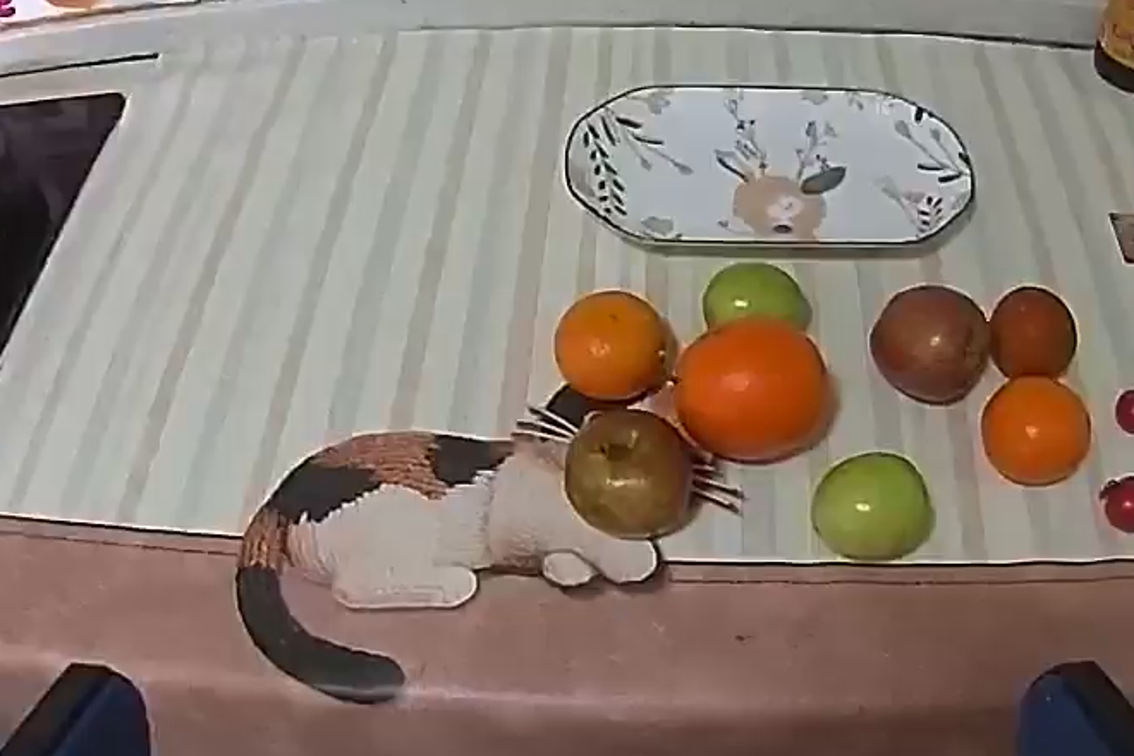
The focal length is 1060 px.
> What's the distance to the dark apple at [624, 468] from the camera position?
0.520m
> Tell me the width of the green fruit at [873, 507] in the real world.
0.061m
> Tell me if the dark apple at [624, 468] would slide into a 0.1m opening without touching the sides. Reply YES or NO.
YES
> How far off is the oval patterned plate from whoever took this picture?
0.718m
